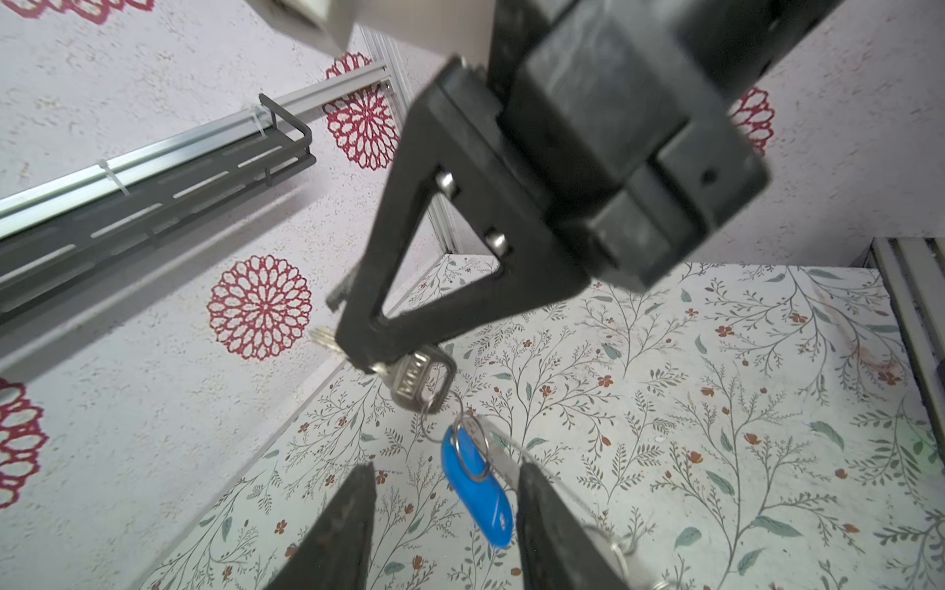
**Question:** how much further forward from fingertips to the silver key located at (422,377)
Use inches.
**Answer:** Approx. 1.2 in

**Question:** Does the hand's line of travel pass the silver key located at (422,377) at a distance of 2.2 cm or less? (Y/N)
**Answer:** Y

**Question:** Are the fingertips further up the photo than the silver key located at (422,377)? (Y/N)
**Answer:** N

